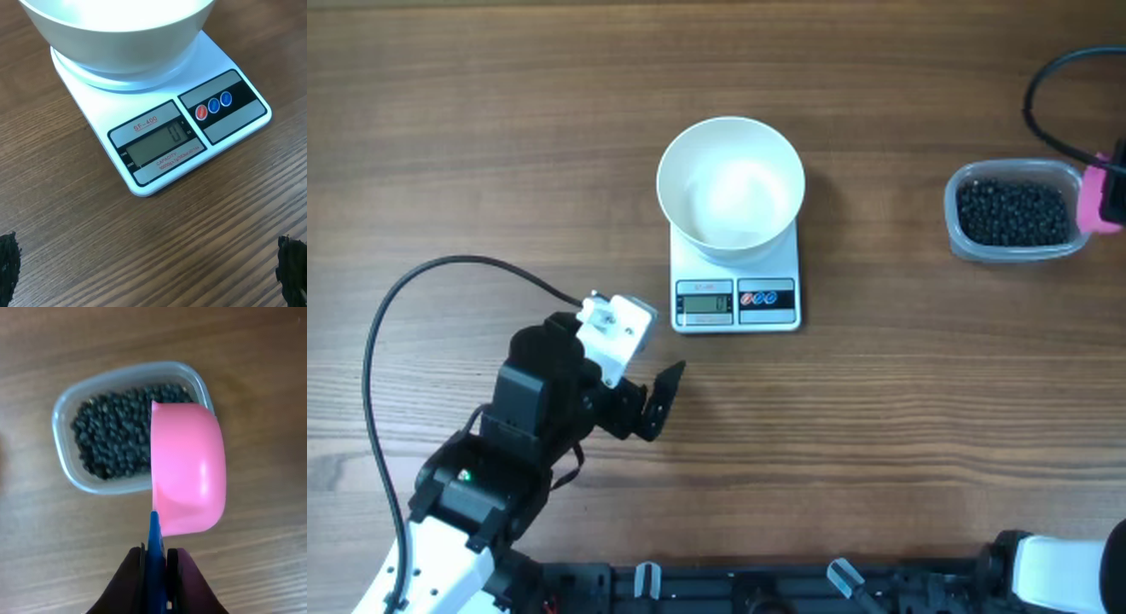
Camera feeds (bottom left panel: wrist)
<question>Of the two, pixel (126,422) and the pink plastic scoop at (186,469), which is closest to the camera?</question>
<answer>the pink plastic scoop at (186,469)</answer>
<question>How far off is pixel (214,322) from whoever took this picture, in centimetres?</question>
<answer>roughly 34 centimetres</answer>
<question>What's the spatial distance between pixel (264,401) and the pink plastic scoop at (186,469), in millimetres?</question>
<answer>roughly 260 millimetres</answer>
